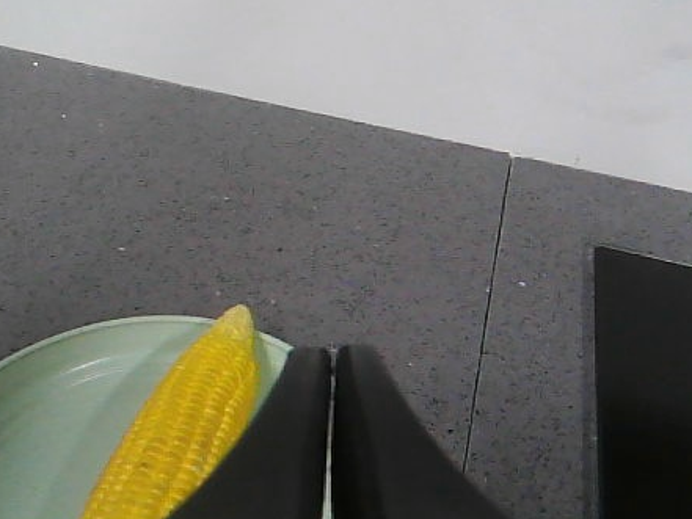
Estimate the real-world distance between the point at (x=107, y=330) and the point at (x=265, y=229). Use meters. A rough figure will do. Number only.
0.14
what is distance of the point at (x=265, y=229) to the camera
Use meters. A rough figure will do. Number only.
0.49
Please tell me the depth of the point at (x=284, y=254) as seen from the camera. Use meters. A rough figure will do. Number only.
0.47
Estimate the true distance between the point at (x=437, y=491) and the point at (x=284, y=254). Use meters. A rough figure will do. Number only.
0.40
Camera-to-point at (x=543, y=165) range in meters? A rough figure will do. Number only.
0.58
